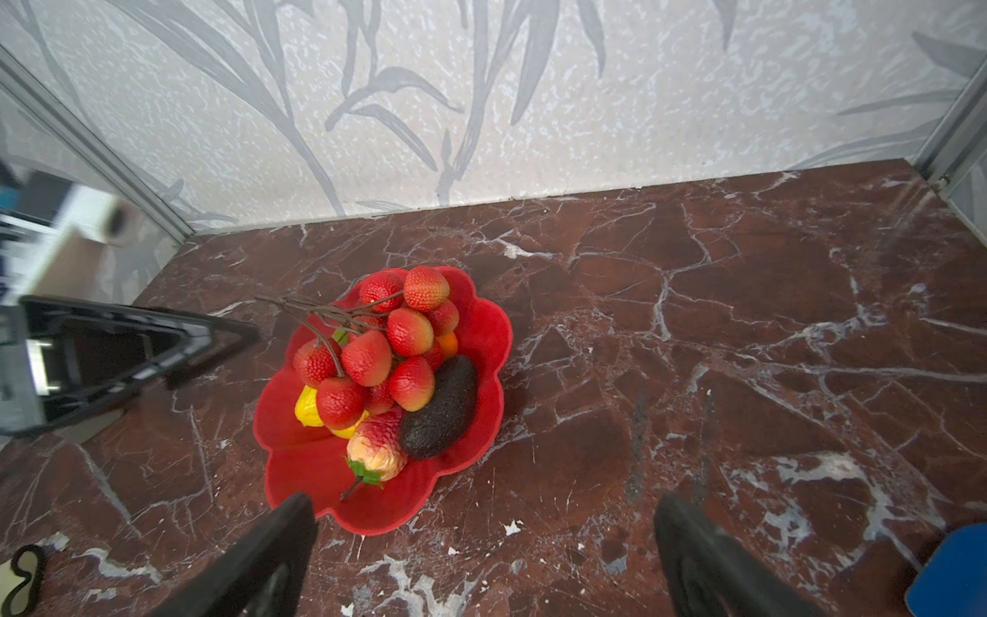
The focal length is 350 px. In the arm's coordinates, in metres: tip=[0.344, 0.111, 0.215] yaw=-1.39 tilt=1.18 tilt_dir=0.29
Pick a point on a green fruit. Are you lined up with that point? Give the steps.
Green fruit: at (437, 425)
Where the gripper would land if lowered vertically: (549, 579)
Offset right in the image ≈ -0.075 m
Offset up in the image ≈ 0.095 m
Image right, in the arm's axes = (cos(yaw), sin(yaw)) = (cos(-1.39), sin(-1.39)) = (0.180, -0.984)
Image up, in the arm's axes = (-sin(yaw), cos(yaw)) = (0.984, 0.180)
Move = offset right × image right + offset up × image up = -0.075 × (0.180, -0.984) + 0.095 × (0.984, 0.180) = (0.080, 0.091) m
Goal = tip + move = (0.344, 0.111) + (0.080, 0.091) = (0.424, 0.202) m
Length of the move = √(0.080² + 0.091²) = 0.121 m
Lined up (within 0.02 m)? 0.121 ≥ 0.02, so no
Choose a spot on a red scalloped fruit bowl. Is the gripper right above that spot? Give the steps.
Red scalloped fruit bowl: at (306, 461)
Where the gripper would land if lowered vertically: (549, 579)
Offset right in the image ≈ -0.205 m
Offset up in the image ≈ 0.084 m
Image right, in the arm's axes = (cos(yaw), sin(yaw)) = (cos(-1.39), sin(-1.39)) = (0.180, -0.984)
Image up, in the arm's axes = (-sin(yaw), cos(yaw)) = (0.984, 0.180)
Move = offset right × image right + offset up × image up = -0.205 × (0.180, -0.984) + 0.084 × (0.984, 0.180) = (0.046, 0.217) m
Goal = tip + move = (0.344, 0.111) + (0.046, 0.217) = (0.390, 0.328) m
Length of the move = √(0.046² + 0.217²) = 0.222 m
Lined up (within 0.02 m)? 0.222 ≥ 0.02, so no
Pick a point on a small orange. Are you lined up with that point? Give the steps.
Small orange: at (447, 341)
Where the gripper would land if lowered vertically: (549, 579)
Offset right in the image ≈ -0.073 m
Offset up in the image ≈ 0.176 m
Image right, in the arm's axes = (cos(yaw), sin(yaw)) = (cos(-1.39), sin(-1.39)) = (0.180, -0.984)
Image up, in the arm's axes = (-sin(yaw), cos(yaw)) = (0.984, 0.180)
Move = offset right × image right + offset up × image up = -0.073 × (0.180, -0.984) + 0.176 × (0.984, 0.180) = (0.160, 0.104) m
Goal = tip + move = (0.344, 0.111) + (0.160, 0.104) = (0.504, 0.215) m
Length of the move = √(0.160² + 0.104²) = 0.191 m
Lined up (within 0.02 m)? 0.191 ≥ 0.02, so no
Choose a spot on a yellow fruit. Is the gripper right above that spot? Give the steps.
Yellow fruit: at (306, 414)
Where the gripper would land if lowered vertically: (549, 579)
Offset right in the image ≈ -0.211 m
Offset up in the image ≈ 0.122 m
Image right, in the arm's axes = (cos(yaw), sin(yaw)) = (cos(-1.39), sin(-1.39)) = (0.180, -0.984)
Image up, in the arm's axes = (-sin(yaw), cos(yaw)) = (0.984, 0.180)
Move = offset right × image right + offset up × image up = -0.211 × (0.180, -0.984) + 0.122 × (0.984, 0.180) = (0.082, 0.230) m
Goal = tip + move = (0.344, 0.111) + (0.082, 0.230) = (0.426, 0.341) m
Length of the move = √(0.082² + 0.230²) = 0.244 m
Lined up (within 0.02 m)? 0.244 ≥ 0.02, so no
